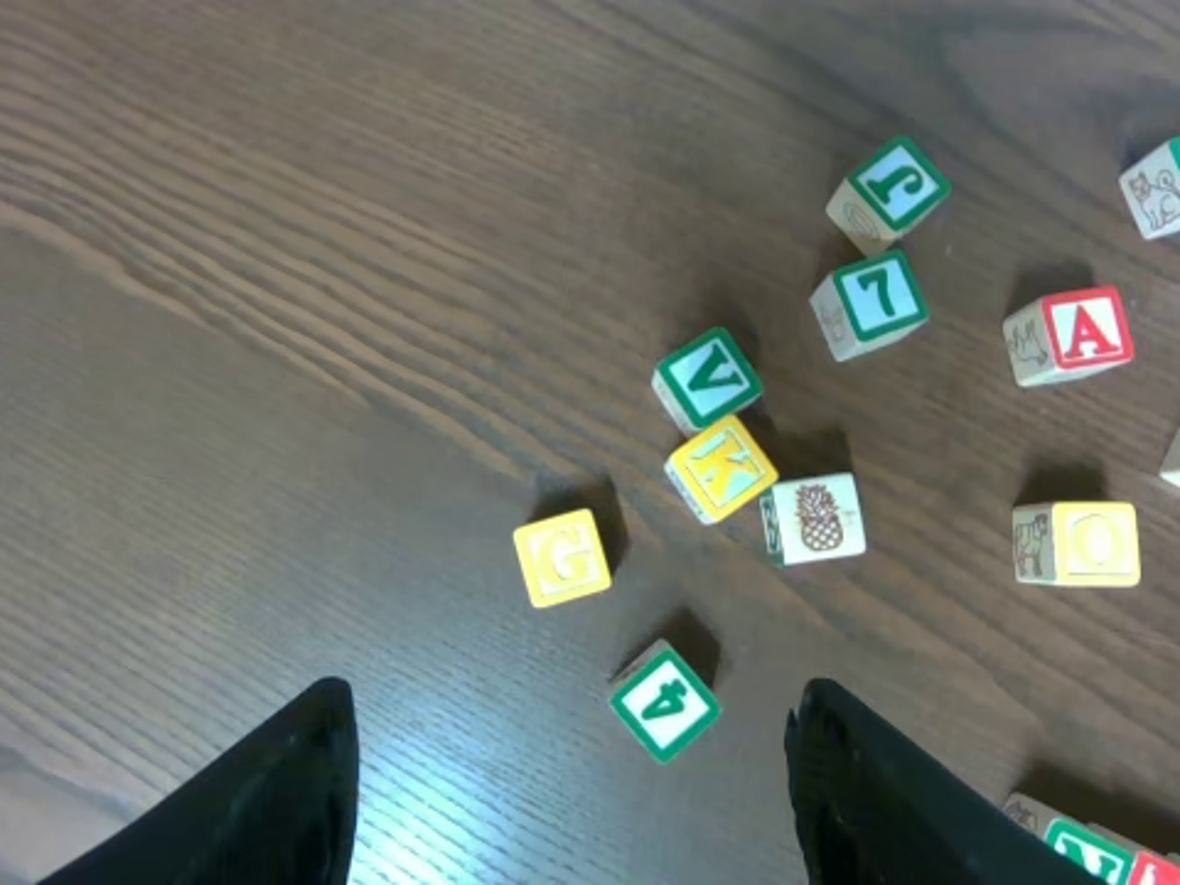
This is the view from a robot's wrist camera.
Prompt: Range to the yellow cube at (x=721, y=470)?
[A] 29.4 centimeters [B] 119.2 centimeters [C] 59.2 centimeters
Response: A

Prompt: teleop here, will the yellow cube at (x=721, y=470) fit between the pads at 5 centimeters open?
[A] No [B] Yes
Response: B

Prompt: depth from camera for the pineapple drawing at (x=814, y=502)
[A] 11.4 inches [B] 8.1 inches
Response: A

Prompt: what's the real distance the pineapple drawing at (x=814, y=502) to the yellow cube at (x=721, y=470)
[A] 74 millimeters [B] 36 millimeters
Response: B

